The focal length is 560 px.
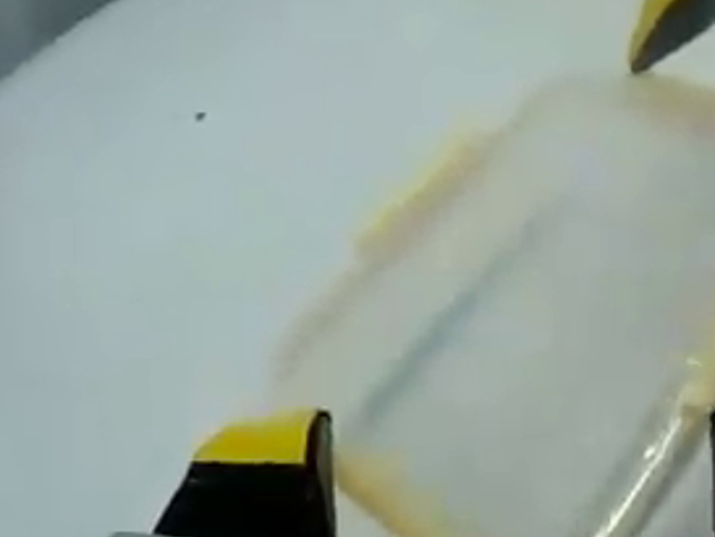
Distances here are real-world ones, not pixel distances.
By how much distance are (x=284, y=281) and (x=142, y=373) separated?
0.092m

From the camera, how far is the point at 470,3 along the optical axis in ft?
1.355

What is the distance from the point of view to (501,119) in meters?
0.305

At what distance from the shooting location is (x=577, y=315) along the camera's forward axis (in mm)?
203

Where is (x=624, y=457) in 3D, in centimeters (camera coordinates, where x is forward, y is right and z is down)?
(16.5, 8.3, 6.7)

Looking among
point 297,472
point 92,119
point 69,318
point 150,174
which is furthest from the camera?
point 92,119

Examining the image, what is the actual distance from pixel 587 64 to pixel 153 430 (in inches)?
12.87

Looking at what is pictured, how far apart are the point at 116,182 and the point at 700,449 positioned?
1.341 feet

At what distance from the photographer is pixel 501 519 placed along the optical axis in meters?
0.168

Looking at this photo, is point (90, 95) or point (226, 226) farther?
point (90, 95)

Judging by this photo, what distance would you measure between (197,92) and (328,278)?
268mm

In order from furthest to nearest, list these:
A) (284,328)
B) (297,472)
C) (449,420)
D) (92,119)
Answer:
(92,119)
(284,328)
(449,420)
(297,472)

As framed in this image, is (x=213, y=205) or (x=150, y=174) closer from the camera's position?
(x=213, y=205)

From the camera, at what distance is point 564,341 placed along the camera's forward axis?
198mm

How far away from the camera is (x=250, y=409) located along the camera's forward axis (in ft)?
0.790

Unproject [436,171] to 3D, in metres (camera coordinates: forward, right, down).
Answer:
(0.292, 0.042, -0.051)

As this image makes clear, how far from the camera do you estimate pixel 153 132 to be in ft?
1.435

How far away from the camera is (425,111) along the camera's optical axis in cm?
33.2

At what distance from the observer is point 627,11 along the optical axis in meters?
0.340

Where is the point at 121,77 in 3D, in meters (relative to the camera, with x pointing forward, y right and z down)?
(0.552, -0.270, -0.188)

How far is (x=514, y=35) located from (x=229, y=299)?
26.5 cm

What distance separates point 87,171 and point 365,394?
342mm

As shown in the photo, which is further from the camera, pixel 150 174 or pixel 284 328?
pixel 150 174
